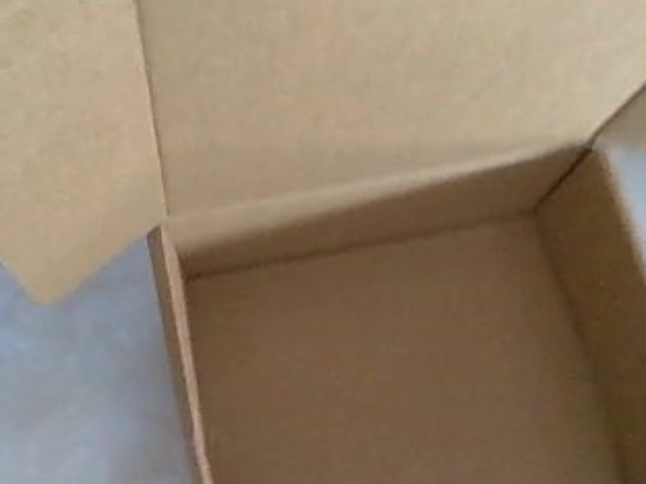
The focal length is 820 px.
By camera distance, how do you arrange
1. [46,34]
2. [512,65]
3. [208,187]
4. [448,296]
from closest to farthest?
1. [46,34]
2. [512,65]
3. [208,187]
4. [448,296]

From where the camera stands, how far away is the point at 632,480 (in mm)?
286

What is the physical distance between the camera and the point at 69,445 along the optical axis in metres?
0.27

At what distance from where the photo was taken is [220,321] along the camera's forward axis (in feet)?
0.97

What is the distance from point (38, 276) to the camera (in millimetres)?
209

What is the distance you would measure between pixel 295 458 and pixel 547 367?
10.0cm

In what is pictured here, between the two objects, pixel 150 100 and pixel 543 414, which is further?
pixel 543 414

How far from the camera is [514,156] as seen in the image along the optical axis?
26.4 cm

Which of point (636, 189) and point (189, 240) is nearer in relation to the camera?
point (189, 240)

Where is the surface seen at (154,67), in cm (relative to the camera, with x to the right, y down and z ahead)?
(-3.4, -3.5, 16.5)

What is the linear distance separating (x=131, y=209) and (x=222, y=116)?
42 mm

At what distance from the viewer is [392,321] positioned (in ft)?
1.00

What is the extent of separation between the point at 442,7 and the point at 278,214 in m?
0.10

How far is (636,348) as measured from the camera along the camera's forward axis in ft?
0.90

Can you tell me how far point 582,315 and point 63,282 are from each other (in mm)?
186

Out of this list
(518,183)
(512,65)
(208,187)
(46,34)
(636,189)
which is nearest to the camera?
(46,34)

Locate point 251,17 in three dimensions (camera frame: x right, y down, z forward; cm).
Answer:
(-1.4, -4.3, 16.0)

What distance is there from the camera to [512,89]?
220 millimetres

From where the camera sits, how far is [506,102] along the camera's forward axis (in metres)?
0.23

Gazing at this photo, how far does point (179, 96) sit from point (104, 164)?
0.080 ft

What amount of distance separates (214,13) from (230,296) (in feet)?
0.52

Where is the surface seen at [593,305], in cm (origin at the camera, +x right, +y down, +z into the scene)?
(9.6, 2.3, 29.6)

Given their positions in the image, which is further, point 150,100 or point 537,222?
point 537,222
